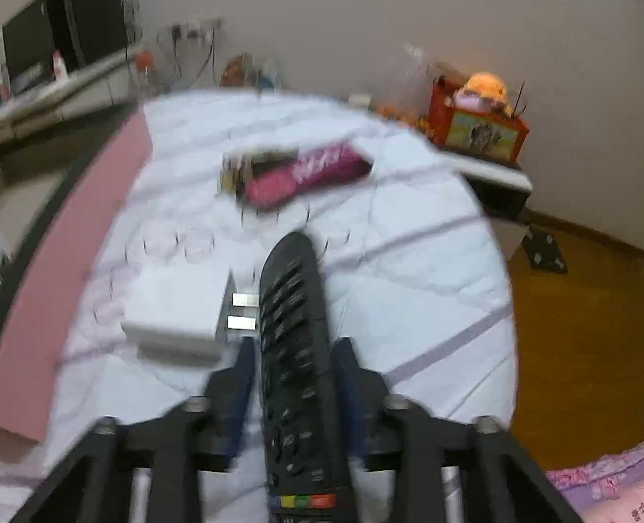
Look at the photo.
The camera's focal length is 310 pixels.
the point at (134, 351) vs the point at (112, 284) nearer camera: the point at (134, 351)
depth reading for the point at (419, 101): 0.966 metres
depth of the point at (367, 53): 0.869 metres
